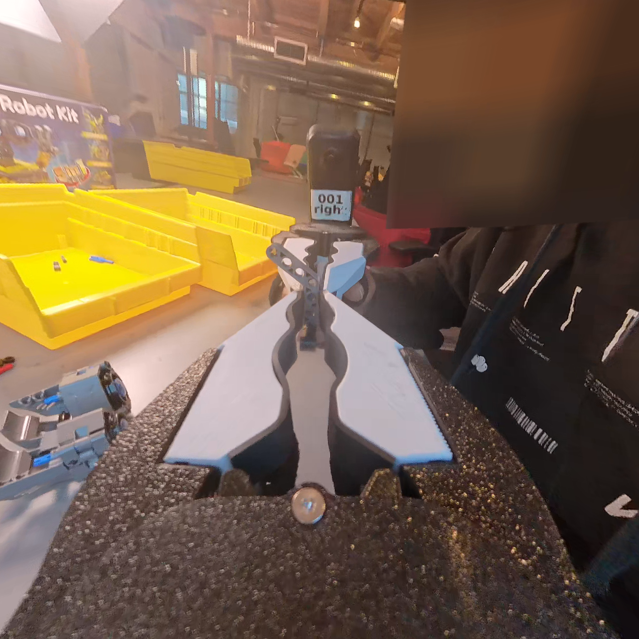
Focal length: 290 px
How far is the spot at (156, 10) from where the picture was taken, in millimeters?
3680 millimeters

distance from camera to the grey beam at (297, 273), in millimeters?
145 millimeters

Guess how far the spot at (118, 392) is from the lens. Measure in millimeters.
224 millimeters

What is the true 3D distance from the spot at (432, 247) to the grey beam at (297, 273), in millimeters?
1048 millimeters

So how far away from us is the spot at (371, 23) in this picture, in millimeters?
4288 millimeters

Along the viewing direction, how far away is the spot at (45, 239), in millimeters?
470 millimeters

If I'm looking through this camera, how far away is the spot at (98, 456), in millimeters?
181 millimeters

